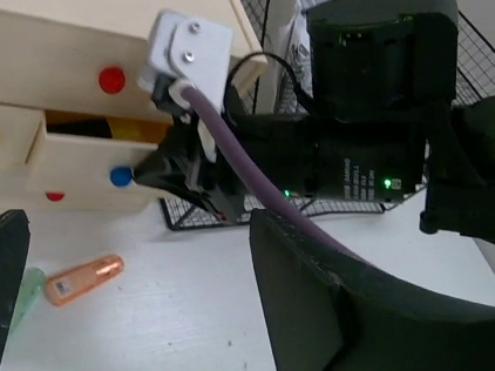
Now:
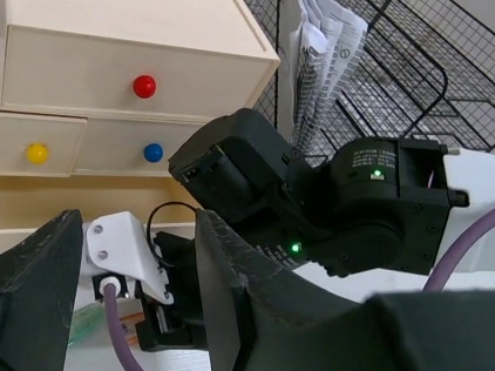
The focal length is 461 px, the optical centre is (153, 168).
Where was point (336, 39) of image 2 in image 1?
hidden
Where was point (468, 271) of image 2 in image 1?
hidden
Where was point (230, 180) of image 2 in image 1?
moved
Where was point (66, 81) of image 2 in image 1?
[18, 68]
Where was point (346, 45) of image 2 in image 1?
hidden
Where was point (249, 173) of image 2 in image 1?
moved
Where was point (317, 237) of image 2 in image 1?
moved
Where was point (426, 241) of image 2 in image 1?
moved
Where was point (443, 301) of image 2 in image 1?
on the gripper
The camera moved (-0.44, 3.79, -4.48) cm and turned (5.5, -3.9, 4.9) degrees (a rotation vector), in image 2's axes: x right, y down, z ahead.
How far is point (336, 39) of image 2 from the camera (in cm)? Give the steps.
Same point in image 1: hidden, so can't triangulate
Estimated depth: about 49.7 cm
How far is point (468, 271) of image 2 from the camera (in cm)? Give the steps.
Same point in image 1: hidden, so can't triangulate
Estimated depth: about 26.4 cm
